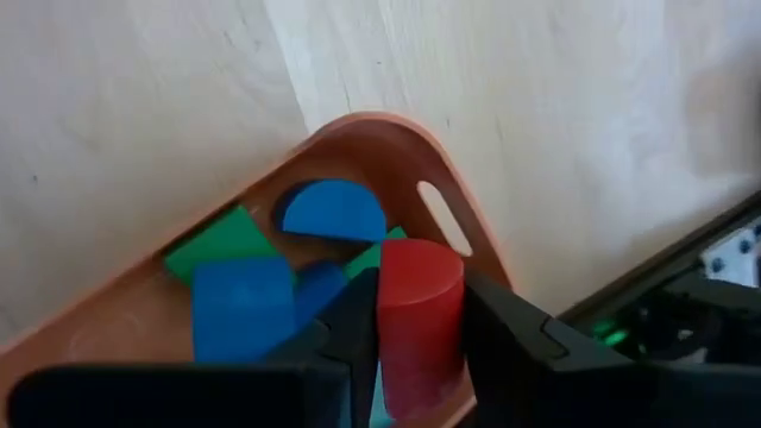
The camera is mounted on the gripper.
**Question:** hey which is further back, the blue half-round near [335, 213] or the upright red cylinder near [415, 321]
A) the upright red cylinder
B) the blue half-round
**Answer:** B

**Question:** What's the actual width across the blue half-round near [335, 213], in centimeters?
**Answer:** 2.0 centimeters

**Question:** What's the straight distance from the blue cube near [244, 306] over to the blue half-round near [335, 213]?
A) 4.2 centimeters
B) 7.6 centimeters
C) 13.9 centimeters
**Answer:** A

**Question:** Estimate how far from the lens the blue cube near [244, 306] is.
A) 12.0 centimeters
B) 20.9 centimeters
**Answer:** A

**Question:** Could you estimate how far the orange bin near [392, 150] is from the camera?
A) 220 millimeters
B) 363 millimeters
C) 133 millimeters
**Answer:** C

